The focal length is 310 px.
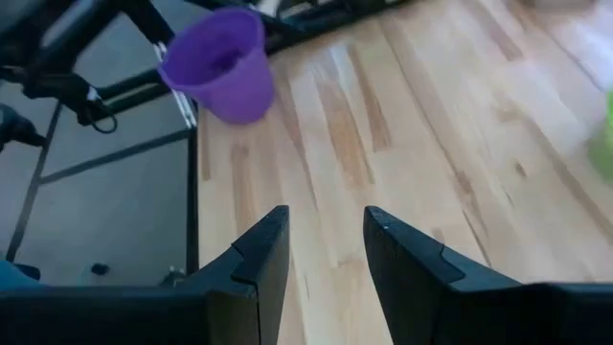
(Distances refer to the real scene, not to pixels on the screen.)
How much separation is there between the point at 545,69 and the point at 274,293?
1.728 feet

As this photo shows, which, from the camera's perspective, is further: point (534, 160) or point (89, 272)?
point (89, 272)

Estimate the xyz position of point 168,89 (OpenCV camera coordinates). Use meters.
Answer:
(-0.278, -0.166, 0.634)

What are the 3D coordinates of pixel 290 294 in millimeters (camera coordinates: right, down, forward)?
(-17, 155, 392)

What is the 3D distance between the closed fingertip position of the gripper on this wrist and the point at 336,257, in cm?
30.3

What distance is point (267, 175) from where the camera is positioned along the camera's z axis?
483 millimetres

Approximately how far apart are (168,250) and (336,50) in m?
1.253

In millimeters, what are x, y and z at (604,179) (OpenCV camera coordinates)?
(341, 10, 350)

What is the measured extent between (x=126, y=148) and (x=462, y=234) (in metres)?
1.962

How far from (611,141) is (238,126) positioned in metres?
0.489

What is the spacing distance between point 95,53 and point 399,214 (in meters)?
2.922

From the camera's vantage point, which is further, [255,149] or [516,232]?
[255,149]

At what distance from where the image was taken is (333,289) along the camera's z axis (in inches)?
14.95

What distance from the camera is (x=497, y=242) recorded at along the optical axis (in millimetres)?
353

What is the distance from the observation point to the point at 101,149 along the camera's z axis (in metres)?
1.939

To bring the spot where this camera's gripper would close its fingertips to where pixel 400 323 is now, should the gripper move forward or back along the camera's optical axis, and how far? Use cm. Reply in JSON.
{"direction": "back", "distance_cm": 2.7}

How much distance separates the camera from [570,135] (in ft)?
1.259

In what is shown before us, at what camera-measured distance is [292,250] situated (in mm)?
418

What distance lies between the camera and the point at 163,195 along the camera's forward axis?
5.267ft

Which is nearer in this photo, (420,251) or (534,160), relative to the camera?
(420,251)

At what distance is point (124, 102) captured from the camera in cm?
64.9

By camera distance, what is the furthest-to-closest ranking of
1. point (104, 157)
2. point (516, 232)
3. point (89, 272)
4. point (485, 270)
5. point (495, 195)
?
point (104, 157), point (89, 272), point (495, 195), point (516, 232), point (485, 270)

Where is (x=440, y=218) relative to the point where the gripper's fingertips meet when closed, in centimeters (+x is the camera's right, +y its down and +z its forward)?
(15.7, 4.0, 27.3)

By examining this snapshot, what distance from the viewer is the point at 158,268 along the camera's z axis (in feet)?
4.595

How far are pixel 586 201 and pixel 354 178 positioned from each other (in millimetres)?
264

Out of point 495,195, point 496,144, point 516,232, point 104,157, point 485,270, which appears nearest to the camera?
point 485,270

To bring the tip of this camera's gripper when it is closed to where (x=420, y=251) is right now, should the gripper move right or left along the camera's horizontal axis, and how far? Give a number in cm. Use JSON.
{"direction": "right", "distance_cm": 1.7}
